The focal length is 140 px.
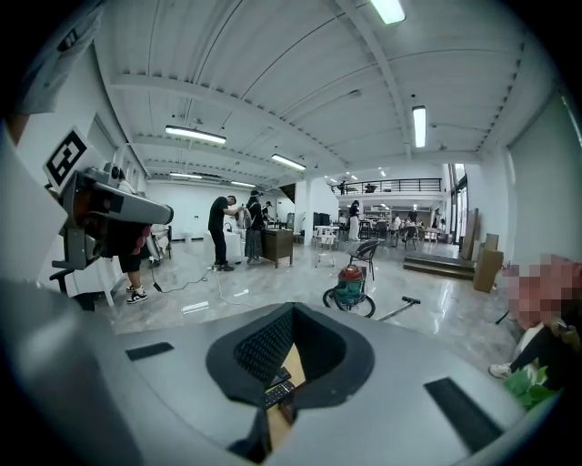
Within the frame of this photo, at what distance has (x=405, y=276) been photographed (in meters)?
2.207

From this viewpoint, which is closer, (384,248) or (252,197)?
(252,197)

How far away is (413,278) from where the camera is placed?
6.845 ft

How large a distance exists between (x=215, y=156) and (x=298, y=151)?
2.528m

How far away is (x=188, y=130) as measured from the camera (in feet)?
5.703

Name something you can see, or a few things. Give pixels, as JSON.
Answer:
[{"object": "black remotes", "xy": [276, 390]}]

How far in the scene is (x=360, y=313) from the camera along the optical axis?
129.7cm

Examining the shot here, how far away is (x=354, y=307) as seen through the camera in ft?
4.676

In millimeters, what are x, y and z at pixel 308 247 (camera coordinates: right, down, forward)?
(562, 464, 4979)

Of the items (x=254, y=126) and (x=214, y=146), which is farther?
(x=214, y=146)

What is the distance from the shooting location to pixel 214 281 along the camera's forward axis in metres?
1.938

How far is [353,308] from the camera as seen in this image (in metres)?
1.391

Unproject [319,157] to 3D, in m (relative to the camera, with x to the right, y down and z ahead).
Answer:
(0.766, -2.260, 3.657)

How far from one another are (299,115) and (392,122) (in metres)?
1.712

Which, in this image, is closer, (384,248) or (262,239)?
(262,239)

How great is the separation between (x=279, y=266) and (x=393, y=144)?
12.581ft

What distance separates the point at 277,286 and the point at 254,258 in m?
1.064

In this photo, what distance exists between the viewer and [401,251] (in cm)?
319.0
